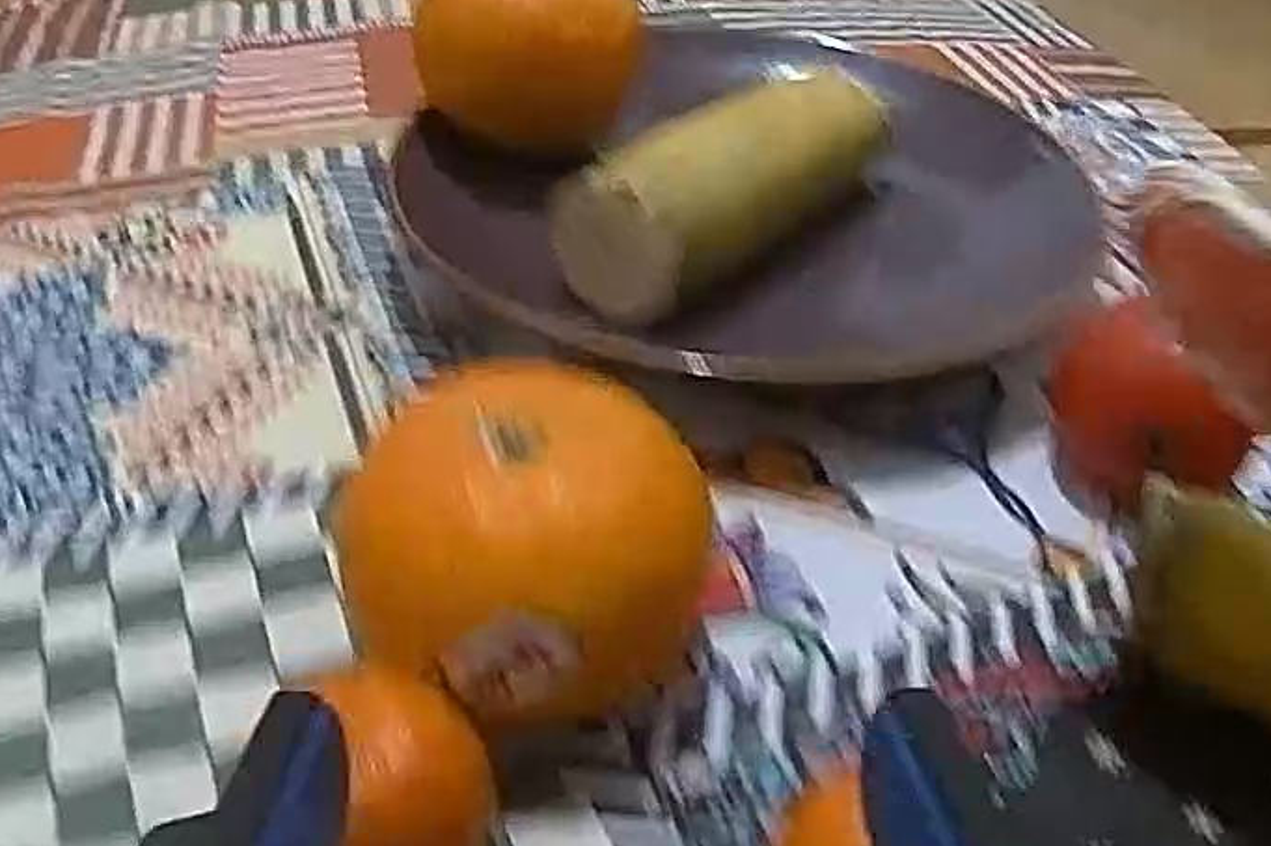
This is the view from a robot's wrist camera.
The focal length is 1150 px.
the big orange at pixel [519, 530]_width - 5.9cm
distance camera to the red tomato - 22.0cm
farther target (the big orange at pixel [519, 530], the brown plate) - the brown plate
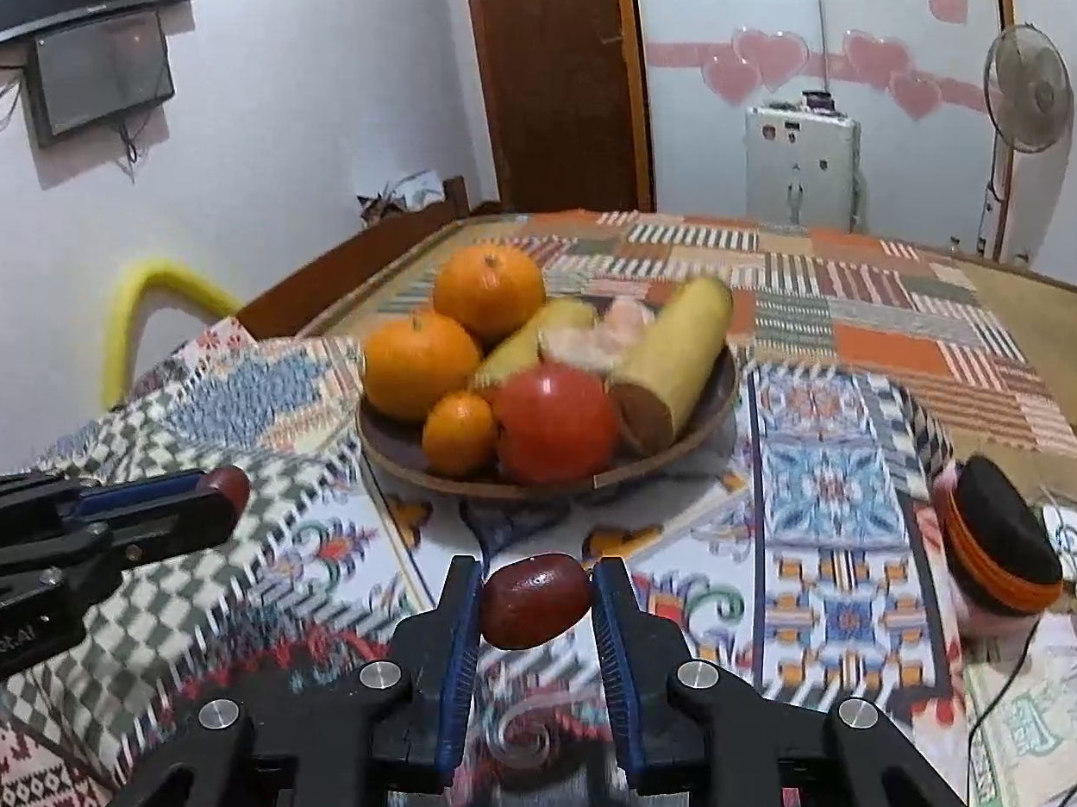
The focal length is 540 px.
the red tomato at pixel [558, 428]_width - 4.2cm
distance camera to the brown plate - 24.5cm
